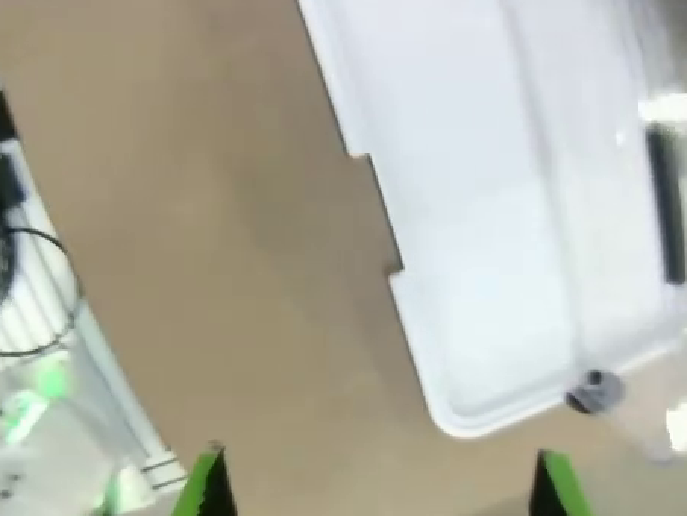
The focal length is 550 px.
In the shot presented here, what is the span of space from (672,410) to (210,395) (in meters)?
0.520

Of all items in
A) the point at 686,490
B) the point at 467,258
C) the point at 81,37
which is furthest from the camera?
the point at 686,490

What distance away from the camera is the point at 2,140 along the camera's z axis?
1.669 feet

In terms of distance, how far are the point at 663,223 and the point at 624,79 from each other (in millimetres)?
238

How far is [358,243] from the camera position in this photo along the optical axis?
1.474 feet

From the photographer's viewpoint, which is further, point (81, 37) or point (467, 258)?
point (467, 258)

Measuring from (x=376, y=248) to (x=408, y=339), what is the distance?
80mm

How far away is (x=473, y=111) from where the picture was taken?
0.429m

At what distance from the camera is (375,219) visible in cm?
44.6

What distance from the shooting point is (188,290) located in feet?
1.440

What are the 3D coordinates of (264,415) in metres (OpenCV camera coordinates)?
(-0.072, 0.140, 0.478)

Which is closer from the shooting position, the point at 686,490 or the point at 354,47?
the point at 354,47

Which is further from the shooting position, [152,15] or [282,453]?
[282,453]

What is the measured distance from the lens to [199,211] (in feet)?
1.391

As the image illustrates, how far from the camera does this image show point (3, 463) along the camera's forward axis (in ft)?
1.566

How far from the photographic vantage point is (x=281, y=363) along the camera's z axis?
0.467 meters

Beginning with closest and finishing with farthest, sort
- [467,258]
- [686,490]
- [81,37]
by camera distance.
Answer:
[81,37], [467,258], [686,490]

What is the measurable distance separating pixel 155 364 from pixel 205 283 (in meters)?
0.088

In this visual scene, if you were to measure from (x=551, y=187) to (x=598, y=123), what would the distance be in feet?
0.245

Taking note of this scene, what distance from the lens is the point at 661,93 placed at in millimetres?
444

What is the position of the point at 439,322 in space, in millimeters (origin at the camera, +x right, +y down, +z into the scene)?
(83, 56, 472)

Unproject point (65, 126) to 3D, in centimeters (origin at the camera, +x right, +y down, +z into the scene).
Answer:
(-21.8, -10.7, 39.0)

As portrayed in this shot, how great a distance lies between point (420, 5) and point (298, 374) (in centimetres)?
32.4
